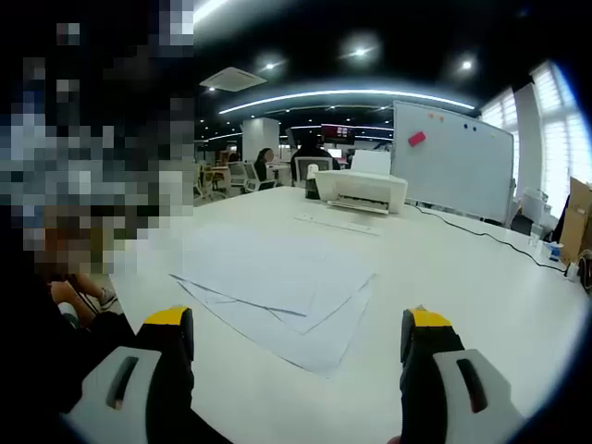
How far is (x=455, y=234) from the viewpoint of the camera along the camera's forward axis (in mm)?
551

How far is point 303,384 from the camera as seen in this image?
14.9 cm

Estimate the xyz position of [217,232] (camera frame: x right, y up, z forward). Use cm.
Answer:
(-22.8, -2.2, 52.7)

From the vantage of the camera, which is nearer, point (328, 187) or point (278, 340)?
point (278, 340)

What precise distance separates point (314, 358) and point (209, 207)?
0.76m

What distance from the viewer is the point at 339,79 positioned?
118.54 inches

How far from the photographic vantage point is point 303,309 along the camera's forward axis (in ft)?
0.86

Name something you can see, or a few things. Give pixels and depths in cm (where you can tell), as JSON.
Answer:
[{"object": "white printer", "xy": [363, 188], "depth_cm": 81.0}, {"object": "whiteboard", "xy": [453, 157], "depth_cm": 80.1}, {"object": "papers", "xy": [277, 287], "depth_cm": 31.0}, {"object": "white table", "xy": [462, 277]}]

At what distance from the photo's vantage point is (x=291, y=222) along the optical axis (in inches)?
24.54

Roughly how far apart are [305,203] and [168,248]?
0.61 metres

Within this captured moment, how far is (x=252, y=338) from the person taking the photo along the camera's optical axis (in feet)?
0.68

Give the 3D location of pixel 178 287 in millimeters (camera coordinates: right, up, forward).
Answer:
(-208, -109, 282)

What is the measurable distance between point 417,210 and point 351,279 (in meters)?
0.76

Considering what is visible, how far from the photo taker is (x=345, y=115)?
5.00 m

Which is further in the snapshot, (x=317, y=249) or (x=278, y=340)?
(x=317, y=249)

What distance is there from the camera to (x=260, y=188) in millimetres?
3075

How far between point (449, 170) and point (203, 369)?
1282 millimetres

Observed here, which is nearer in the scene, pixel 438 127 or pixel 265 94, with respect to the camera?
pixel 438 127
